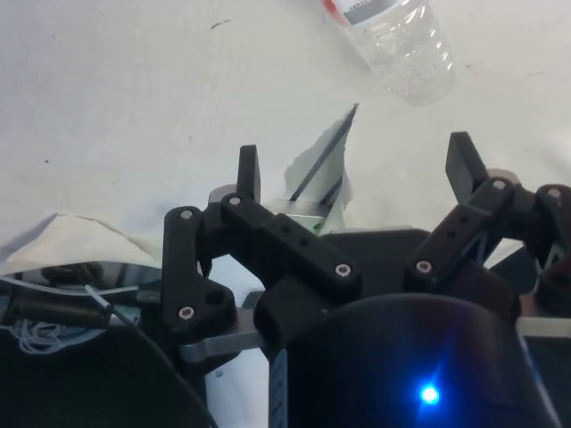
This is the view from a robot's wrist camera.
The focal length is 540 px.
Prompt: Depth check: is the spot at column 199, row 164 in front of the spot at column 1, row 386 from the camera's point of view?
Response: Yes

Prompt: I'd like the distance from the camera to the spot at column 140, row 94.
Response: Roughly 44.7 centimeters

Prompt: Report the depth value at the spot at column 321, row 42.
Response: Roughly 43.1 centimeters

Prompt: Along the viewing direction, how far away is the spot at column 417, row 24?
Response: Roughly 35.6 centimeters

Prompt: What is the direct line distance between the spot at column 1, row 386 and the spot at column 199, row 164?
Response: Roughly 49.6 centimeters

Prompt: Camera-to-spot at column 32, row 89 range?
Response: Roughly 42.4 centimeters

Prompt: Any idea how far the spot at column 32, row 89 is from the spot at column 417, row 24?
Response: Roughly 29.1 centimeters

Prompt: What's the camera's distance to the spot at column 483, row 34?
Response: Roughly 45.4 centimeters

